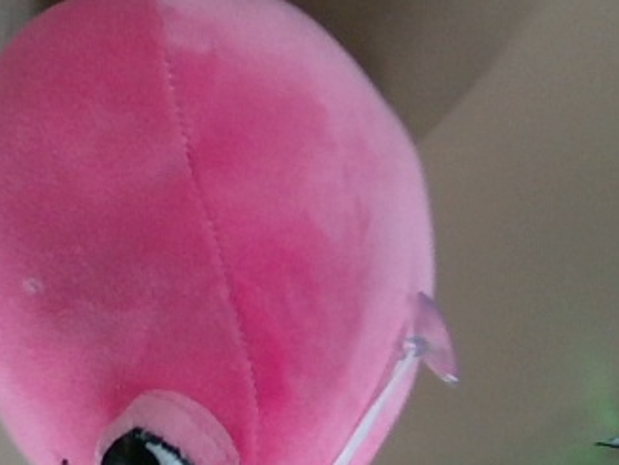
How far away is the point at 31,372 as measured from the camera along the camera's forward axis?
0.514ft

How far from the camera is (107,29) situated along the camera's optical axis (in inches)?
6.83

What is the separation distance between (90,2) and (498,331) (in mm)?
336

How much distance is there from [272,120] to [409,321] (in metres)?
0.061

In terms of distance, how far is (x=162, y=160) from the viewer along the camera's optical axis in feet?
0.534

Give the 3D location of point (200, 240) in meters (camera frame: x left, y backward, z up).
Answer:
(0.024, -0.158, -0.002)

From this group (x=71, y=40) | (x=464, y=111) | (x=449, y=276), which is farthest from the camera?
(x=449, y=276)

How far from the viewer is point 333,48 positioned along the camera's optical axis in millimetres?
200

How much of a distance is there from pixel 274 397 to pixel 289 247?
3.4 cm

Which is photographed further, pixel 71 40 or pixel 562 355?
pixel 562 355

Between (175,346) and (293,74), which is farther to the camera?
(293,74)

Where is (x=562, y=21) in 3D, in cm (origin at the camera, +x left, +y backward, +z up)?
(-9.2, -28.7, 7.7)

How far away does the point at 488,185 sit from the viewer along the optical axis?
13.70 inches

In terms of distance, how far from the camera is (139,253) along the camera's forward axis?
157 mm

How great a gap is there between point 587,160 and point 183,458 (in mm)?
270

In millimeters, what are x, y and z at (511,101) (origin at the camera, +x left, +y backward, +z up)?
(-81, -312, 53)

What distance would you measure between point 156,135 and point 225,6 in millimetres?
41

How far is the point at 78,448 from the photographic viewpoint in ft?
0.501

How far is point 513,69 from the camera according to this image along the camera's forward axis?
299mm

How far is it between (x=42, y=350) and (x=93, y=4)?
0.085 m

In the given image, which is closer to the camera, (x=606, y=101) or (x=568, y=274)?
(x=606, y=101)

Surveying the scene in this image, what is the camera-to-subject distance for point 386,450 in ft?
1.836

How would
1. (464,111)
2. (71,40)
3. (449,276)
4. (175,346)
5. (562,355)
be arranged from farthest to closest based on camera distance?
(562,355)
(449,276)
(464,111)
(71,40)
(175,346)
